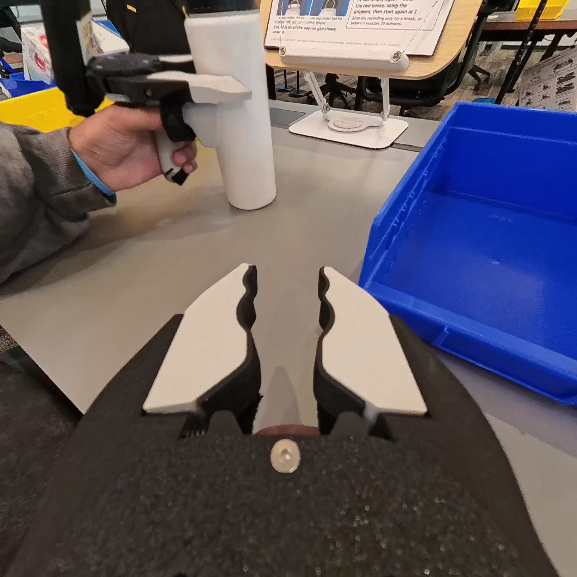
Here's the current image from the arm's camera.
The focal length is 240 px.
Find the depth of the spot at 293,85. Use m. Round it. Format: JSON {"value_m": 3.4}
From where the camera is, is the spot at 448,160 the more distant one compared to the spot at 336,88? Format: JSON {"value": false}
Can you tell if the spot at 243,181 is closer to the camera than the spot at 342,363? Format: JSON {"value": false}
what is distance of the spot at 140,45 to the camera
Use m. Round it. Format: JSON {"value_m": 1.5}
